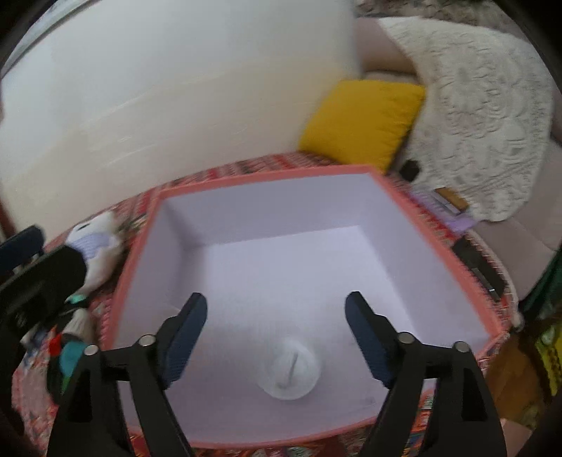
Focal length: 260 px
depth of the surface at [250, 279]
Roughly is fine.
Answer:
about 318mm
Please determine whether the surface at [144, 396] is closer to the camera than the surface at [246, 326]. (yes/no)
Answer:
yes
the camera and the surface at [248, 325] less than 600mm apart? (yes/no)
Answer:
yes
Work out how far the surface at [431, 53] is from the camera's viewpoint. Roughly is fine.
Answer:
about 419mm
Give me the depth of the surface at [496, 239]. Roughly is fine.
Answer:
about 346mm
